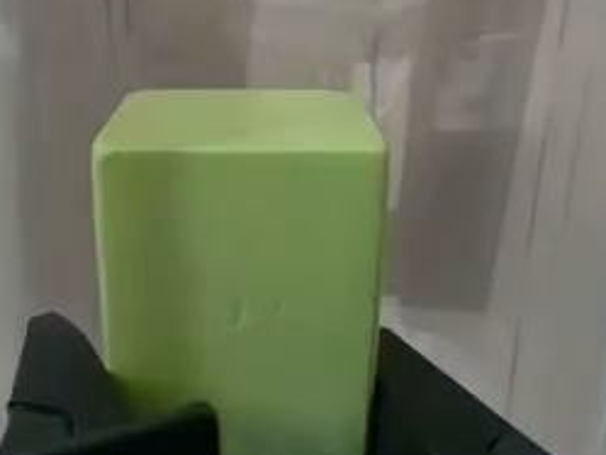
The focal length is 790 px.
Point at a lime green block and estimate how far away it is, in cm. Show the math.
Location: (237, 171)
Endpoints: (105, 352), (373, 352)
Span in the image = 373 − 105 = 268 px
Real span ≈ 2.8 cm
Distance from the camera = focal length × real span / span in the image = 790 × 2.8 / 268 = 8.3 cm
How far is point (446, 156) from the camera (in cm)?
12.4
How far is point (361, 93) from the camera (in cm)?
12.1
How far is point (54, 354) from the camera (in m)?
0.088
